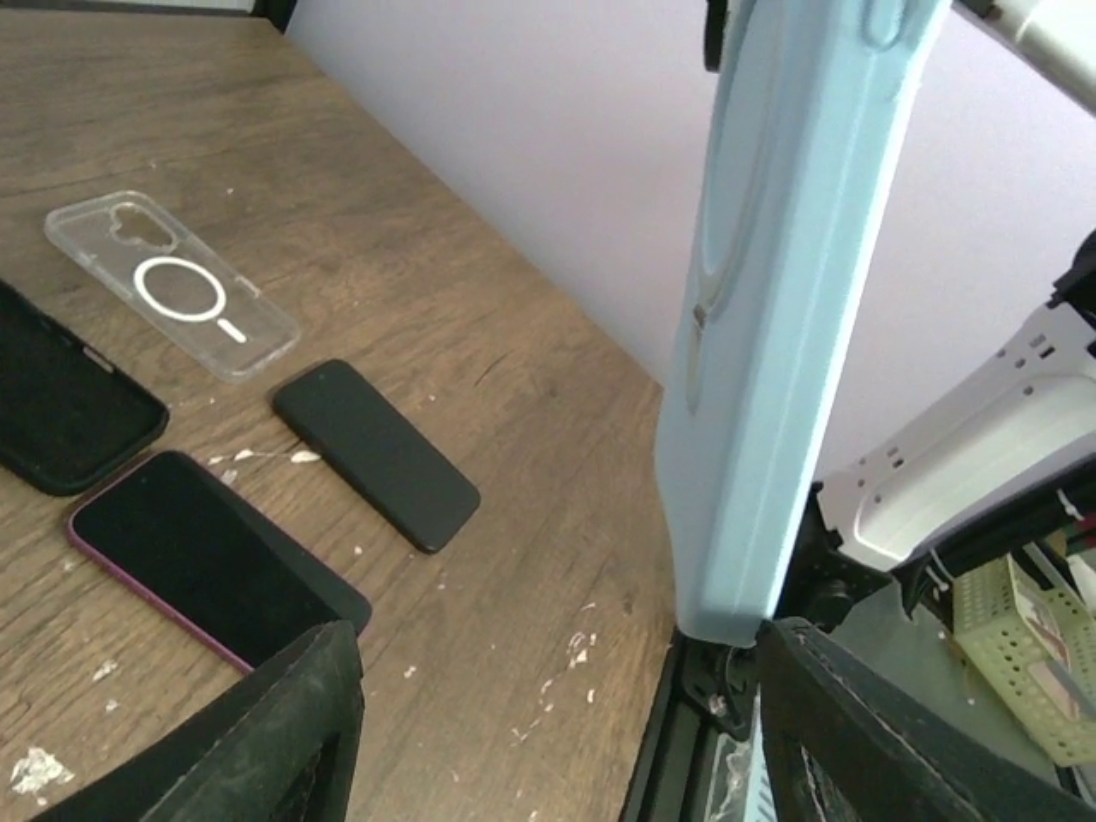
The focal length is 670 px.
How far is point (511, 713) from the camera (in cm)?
40.2
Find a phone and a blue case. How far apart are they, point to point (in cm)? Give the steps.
Phone: at (333, 410), depth ≈ 44.8 cm
Blue case: at (819, 76), depth ≈ 6.9 cm
Offset across the image ≈ 17.9 cm
Depth offset = 44.8 - 6.9 = 37.9 cm
Distance = √(offset across the image² + depth offset²) = √(17.9² + 37.9²) = 41.9 cm
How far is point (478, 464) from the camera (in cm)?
51.5
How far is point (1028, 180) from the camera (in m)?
0.610
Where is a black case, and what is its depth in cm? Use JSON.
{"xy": [77, 418], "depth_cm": 34.8}
